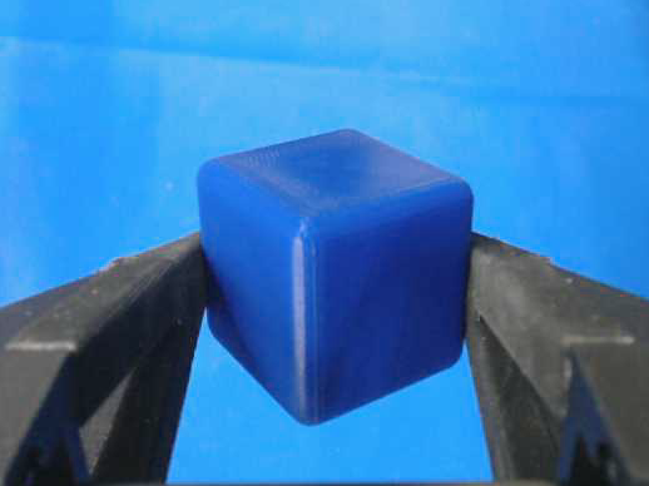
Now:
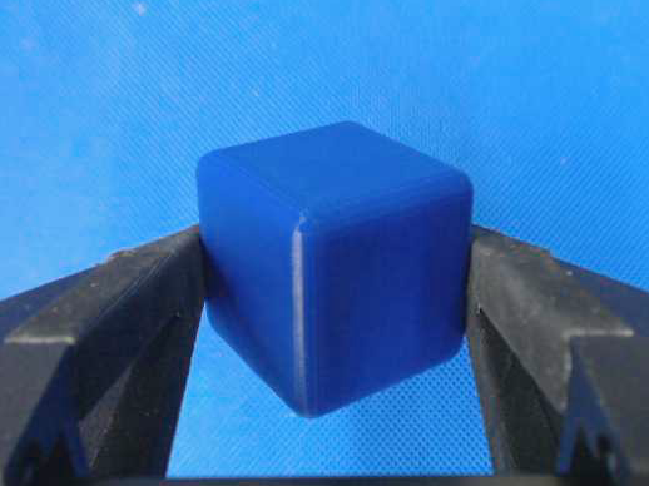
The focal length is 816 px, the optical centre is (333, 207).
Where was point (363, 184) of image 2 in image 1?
moved
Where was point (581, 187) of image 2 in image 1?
hidden
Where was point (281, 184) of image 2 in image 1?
moved
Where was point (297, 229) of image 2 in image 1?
moved
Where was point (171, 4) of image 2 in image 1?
[174, 152]
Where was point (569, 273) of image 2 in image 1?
on the gripper
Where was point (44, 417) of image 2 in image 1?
on the gripper
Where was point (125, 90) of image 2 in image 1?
[151, 191]
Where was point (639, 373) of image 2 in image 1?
on the gripper
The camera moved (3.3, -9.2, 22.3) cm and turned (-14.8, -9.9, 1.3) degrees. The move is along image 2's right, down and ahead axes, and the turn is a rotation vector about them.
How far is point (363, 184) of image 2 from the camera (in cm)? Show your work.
Match in image 1: it moved, so can't triangulate
Depth by eye: about 11.5 cm
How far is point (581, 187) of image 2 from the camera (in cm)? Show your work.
Match in image 1: hidden, so can't triangulate
Depth by eye: about 21.4 cm
